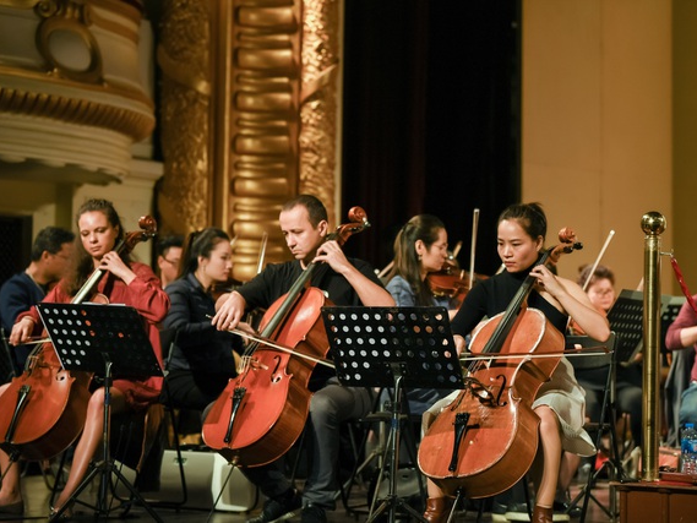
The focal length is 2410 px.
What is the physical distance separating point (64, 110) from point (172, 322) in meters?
2.25

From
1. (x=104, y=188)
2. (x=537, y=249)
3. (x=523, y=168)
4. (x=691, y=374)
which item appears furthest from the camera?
(x=523, y=168)

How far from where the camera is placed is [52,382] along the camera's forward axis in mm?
9969

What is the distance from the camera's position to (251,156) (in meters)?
17.1

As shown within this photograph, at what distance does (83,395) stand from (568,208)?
11.0m

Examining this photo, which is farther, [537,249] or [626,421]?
[626,421]

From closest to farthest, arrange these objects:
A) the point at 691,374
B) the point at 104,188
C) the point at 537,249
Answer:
the point at 537,249 < the point at 691,374 < the point at 104,188

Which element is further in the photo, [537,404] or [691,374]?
[691,374]

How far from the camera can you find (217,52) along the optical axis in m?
17.0

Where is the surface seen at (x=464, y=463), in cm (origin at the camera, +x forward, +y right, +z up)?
(825, 40, -69)

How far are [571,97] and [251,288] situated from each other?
10970 mm

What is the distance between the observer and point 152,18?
17.0m

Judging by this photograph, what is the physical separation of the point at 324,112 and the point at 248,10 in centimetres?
95

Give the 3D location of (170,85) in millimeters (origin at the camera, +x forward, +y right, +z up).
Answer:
(16767, -1235, 1227)

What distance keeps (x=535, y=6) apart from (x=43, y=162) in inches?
298

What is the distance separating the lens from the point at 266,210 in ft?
55.6

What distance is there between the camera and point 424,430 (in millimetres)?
9190

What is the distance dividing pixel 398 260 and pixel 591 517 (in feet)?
5.35

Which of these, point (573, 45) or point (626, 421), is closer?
point (626, 421)

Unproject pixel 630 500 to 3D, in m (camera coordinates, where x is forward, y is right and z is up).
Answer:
(8.29, 0.97, -0.82)

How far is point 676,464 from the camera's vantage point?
10.8 meters

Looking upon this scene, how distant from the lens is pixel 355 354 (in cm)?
835

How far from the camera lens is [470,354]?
8623 mm
